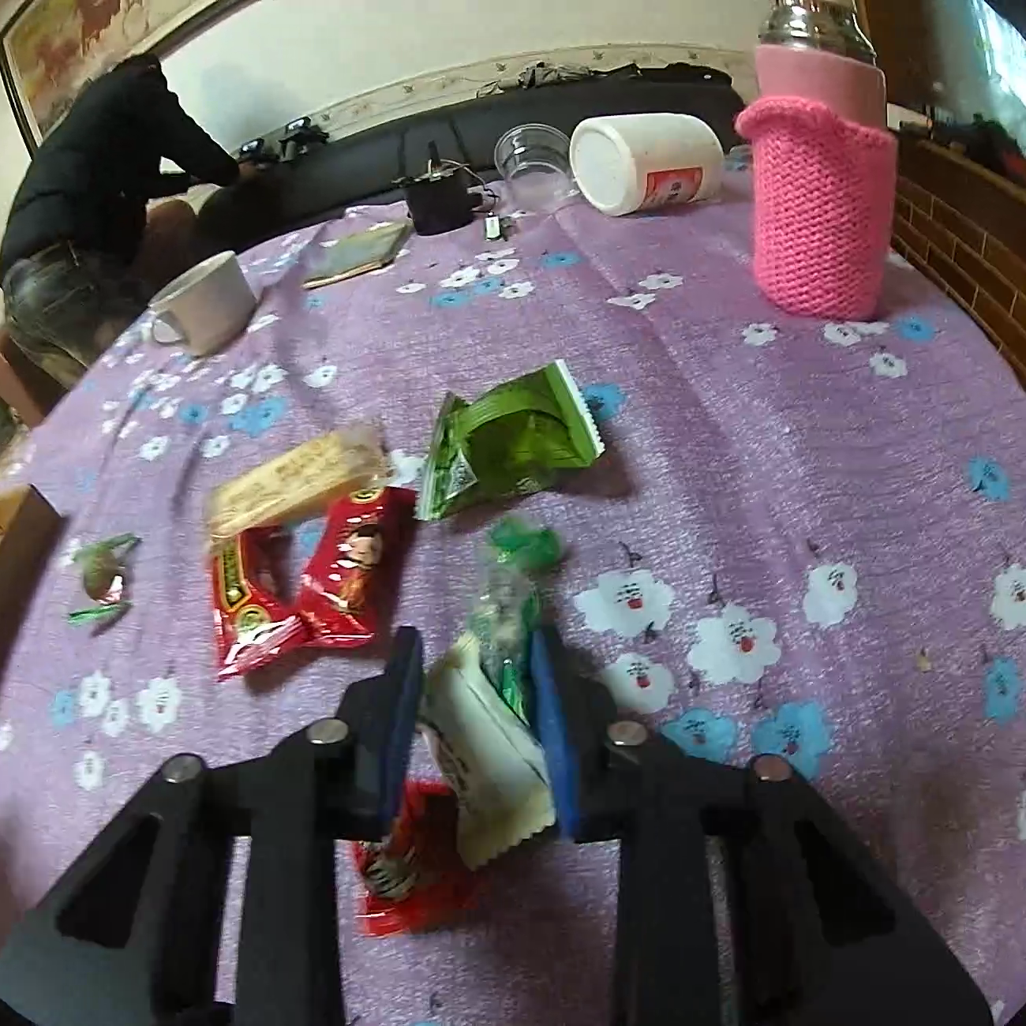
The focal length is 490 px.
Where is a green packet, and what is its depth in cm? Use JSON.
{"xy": [502, 443], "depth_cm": 15.2}
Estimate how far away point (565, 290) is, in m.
0.249
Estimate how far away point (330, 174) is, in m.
1.102
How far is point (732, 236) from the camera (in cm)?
25.5
